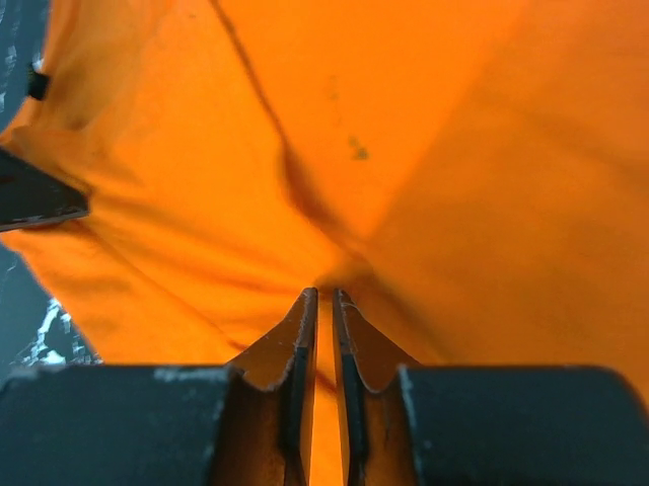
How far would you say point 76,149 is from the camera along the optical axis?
0.730ft

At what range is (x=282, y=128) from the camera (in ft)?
0.525

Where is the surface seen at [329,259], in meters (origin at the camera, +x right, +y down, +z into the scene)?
(0.000, 0.005, 0.148)

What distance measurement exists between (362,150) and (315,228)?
3.4cm

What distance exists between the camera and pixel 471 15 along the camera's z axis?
12.6 cm

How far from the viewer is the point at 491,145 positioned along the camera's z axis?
0.124 m

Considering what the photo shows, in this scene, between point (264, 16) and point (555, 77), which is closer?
point (555, 77)

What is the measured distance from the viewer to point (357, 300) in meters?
0.147

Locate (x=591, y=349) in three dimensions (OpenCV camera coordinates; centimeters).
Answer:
(7.5, 2.9, 11.3)

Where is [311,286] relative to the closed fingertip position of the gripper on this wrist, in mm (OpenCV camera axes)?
(-5, -4, 5)

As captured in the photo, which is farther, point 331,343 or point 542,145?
point 331,343

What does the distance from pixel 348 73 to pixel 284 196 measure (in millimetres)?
52

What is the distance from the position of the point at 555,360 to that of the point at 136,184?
0.195 m

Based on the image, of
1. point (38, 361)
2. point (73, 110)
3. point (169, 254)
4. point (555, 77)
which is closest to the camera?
point (555, 77)

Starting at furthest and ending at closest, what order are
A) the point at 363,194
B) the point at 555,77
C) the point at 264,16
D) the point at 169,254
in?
the point at 169,254
the point at 264,16
the point at 363,194
the point at 555,77

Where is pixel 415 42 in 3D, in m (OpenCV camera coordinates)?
(0.030, -0.071, 0.136)

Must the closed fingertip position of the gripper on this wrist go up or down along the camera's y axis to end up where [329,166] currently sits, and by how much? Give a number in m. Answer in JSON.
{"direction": "up", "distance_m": 0.050}

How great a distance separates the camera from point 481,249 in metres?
0.125

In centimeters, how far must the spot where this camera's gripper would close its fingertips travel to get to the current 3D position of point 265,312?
3.1

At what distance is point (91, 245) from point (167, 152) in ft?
0.258

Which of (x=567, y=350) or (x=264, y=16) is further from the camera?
(x=264, y=16)

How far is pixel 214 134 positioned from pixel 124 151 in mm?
59

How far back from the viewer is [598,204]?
0.365 ft

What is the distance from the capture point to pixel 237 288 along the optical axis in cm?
17.3

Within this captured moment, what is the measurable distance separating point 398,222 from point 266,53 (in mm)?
92

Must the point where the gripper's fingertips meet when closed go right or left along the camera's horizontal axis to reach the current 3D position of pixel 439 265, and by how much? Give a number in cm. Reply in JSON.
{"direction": "right", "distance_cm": 3.8}

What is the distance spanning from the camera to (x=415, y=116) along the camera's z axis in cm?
13.6
